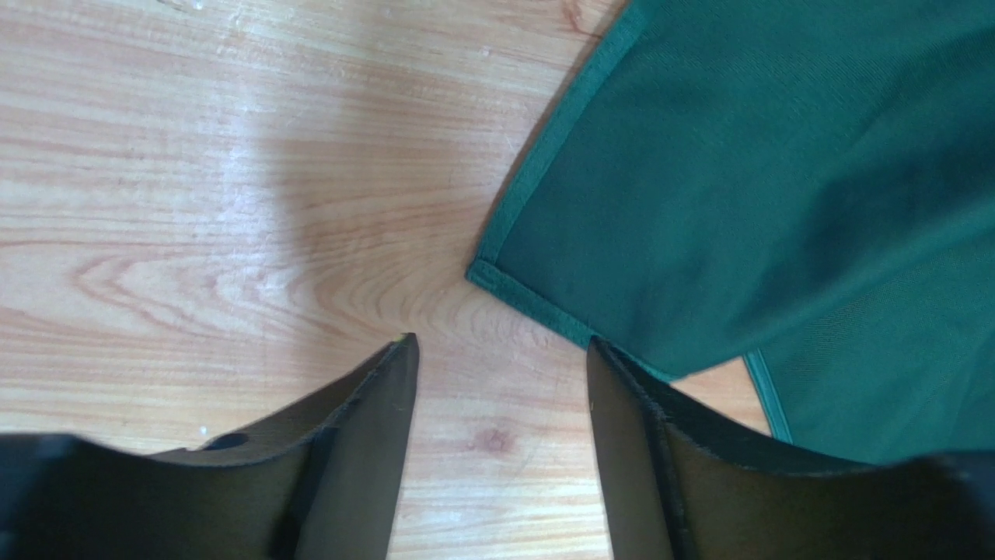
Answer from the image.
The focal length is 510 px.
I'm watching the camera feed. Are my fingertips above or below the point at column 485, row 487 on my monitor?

Above.

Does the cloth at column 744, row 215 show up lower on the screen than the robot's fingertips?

No.

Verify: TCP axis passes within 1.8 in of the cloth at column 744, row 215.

No.

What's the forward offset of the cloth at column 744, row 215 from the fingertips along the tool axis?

2.0 in.

